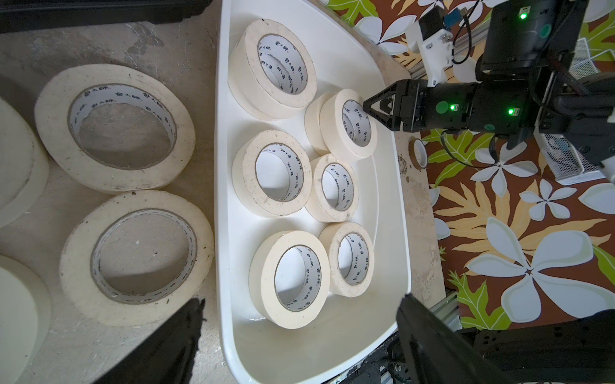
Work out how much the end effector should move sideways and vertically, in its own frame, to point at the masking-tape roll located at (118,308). 15.8 cm left / 7.9 cm down
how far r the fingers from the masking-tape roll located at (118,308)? 18.6 cm
